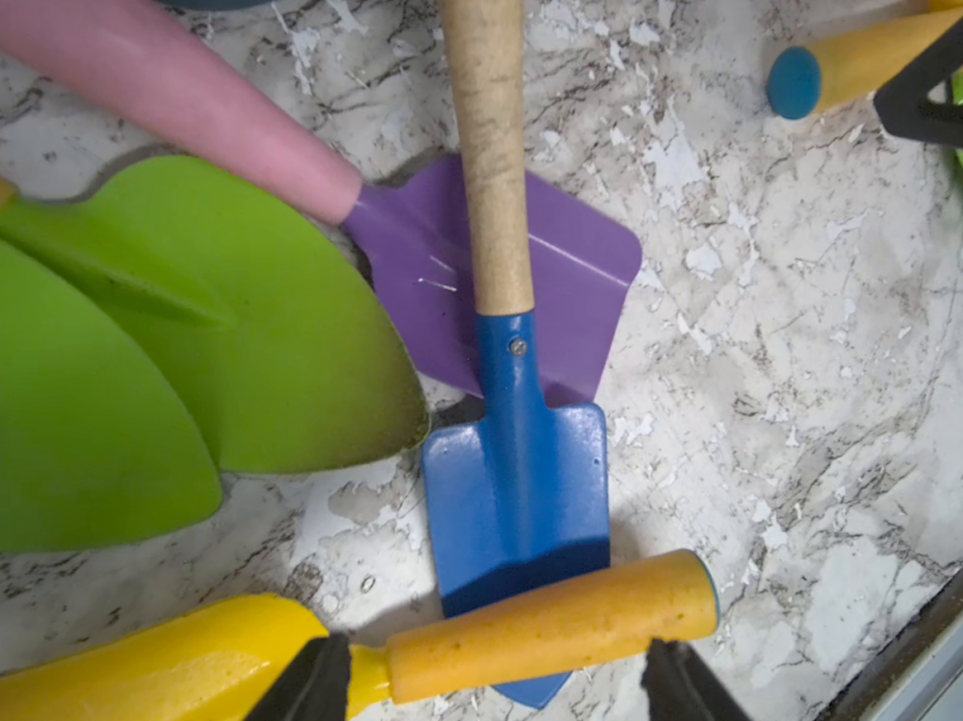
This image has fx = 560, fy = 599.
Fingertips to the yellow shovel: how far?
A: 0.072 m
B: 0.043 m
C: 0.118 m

A

